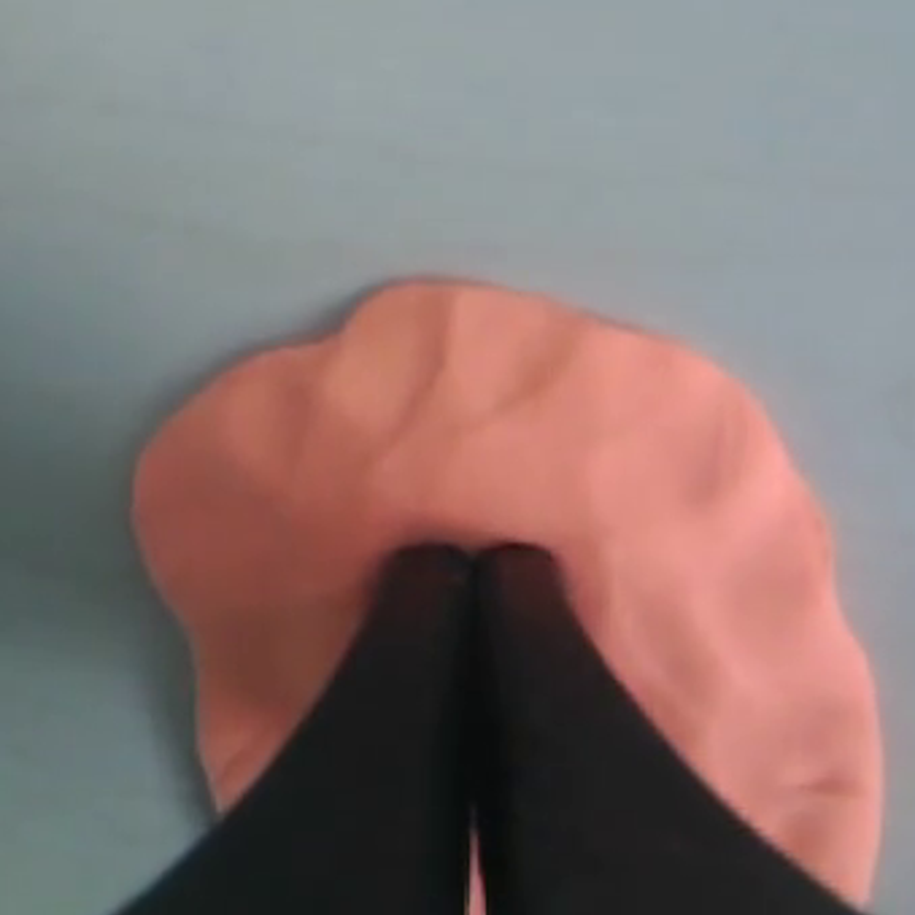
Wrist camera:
> Is the separation between the clay @ [468, 414] and the tool tip below 0.01 meters?
No.
